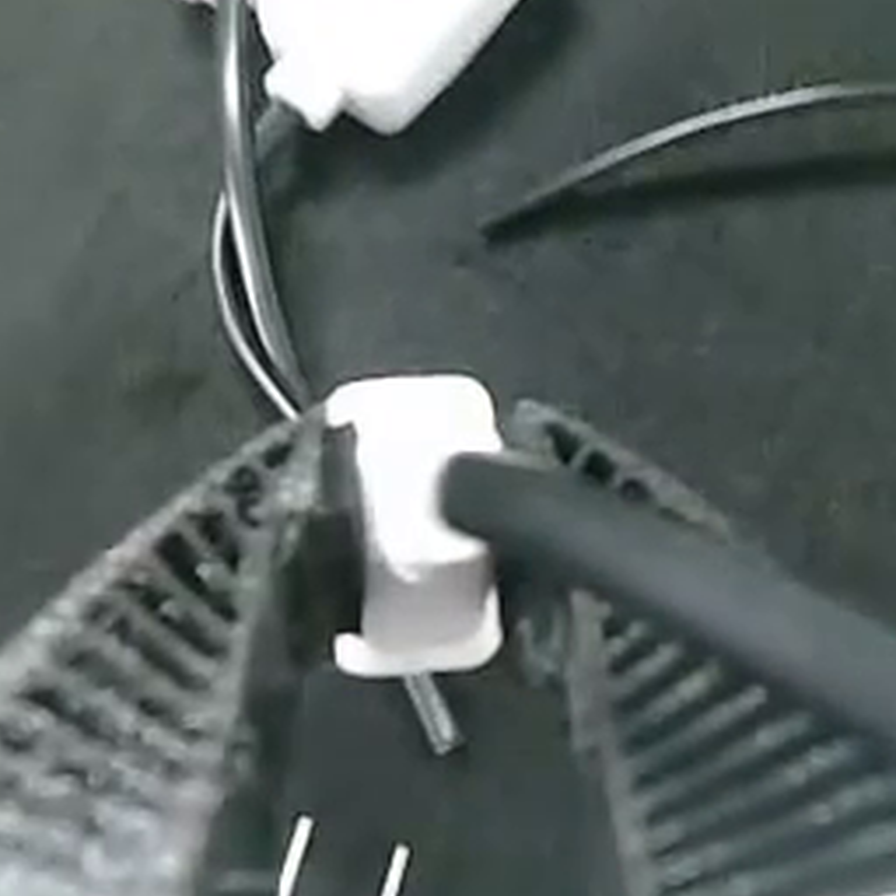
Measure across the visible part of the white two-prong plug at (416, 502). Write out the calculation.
True size ~ 2.5 cm
Edges: (409, 375), (426, 672)
Size in the image = sqrt((426 - 409)**2 + (672 - 375)**2) = 297 px
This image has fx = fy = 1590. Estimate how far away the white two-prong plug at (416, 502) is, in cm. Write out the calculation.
Distance from the camera = focal length * true size / size in the image = 1590 * 2.5 / 297 = 13.4 cm
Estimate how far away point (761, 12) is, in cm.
26.5
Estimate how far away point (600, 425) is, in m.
0.23
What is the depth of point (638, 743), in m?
0.10
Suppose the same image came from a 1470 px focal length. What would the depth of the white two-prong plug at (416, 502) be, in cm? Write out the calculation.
Distance from the camera = focal length * true size / size in the image = 1470 * 2.5 / 297 = 12.4 cm
